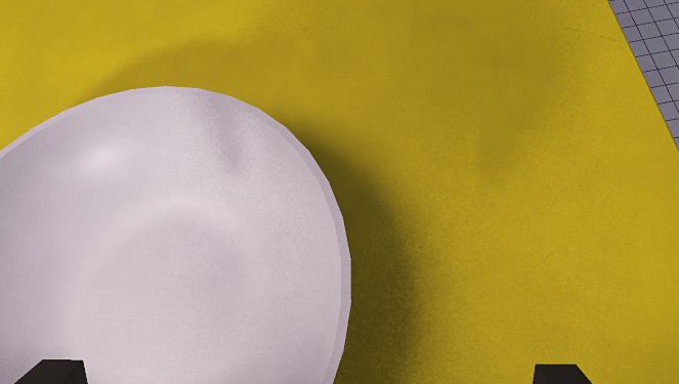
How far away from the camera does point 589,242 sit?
168 mm

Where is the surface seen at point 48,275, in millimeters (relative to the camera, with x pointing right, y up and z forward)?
(-115, -33, 191)

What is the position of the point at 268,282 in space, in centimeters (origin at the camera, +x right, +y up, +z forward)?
(-2.6, -3.4, 17.8)

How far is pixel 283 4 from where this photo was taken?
23.7 centimetres

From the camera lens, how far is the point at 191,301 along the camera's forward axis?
181mm

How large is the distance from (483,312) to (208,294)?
10.2cm

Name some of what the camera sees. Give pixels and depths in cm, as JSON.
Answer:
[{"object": "bowl", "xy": [144, 268], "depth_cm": 18.9}]

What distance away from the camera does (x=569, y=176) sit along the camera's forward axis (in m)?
0.179

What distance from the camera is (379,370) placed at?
0.164 meters

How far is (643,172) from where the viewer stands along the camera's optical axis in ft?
0.572

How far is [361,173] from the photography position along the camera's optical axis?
19.4cm

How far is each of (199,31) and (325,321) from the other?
16.5 cm

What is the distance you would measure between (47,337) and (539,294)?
184 mm

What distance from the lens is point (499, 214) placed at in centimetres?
17.8

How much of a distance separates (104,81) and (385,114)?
14.1cm
